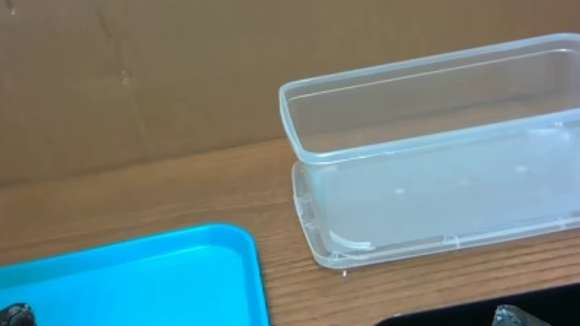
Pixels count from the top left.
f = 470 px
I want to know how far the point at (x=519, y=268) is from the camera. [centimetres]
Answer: approximately 36.0 centimetres
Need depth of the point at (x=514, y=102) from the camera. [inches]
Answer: approximately 20.7 inches
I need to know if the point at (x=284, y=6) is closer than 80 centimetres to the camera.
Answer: yep
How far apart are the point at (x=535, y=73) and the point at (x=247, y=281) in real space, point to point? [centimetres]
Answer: approximately 37.5 centimetres
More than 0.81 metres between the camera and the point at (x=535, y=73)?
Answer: nope
